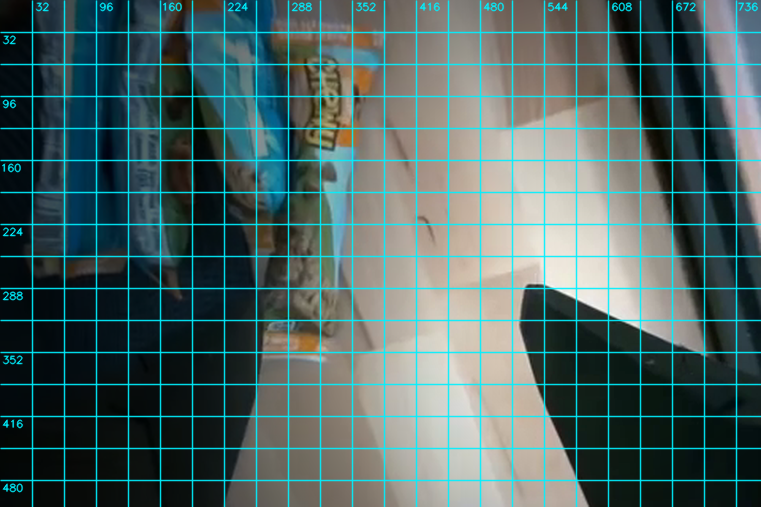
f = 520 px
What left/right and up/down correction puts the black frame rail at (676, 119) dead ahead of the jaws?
right by 10.2 cm, up by 2.7 cm

